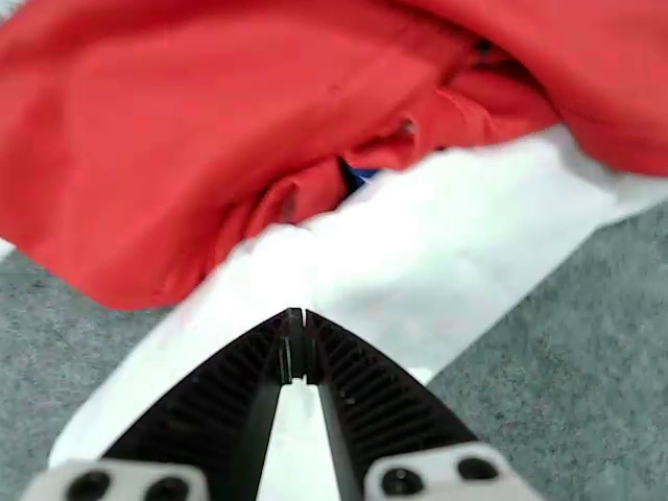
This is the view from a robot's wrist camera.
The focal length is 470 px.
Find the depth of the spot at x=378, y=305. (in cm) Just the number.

17.5

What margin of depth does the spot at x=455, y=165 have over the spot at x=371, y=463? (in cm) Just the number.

9.3

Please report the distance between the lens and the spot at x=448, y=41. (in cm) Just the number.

16.0

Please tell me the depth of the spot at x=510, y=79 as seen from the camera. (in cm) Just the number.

16.9

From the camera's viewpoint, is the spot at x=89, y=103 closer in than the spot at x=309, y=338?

No

